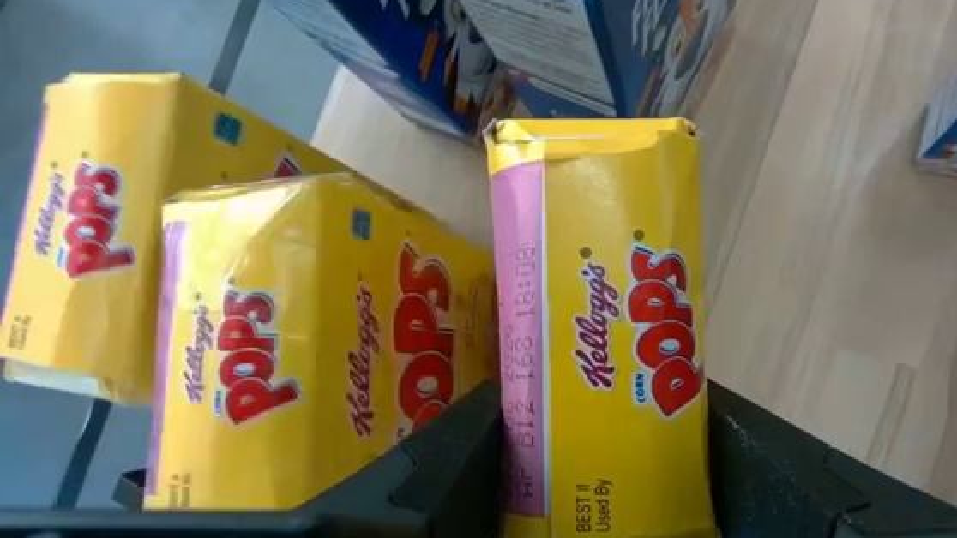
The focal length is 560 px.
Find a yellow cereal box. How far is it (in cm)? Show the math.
Pixel: (595, 192)
Edge pixels: (502, 341), (701, 335)
Size in pixels = √((701 − 502)² + (341 − 335)²) = 199 px
True size ≈ 3.1 cm
Depth = focal length × true size ÷ size in pixels = 560 × 3.1 ÷ 199 = 8.7 cm
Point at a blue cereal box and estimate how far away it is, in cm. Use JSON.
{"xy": [604, 53], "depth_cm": 12.1}
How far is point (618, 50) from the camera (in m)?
0.123
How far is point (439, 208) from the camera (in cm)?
23.7
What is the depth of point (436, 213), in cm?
23.7
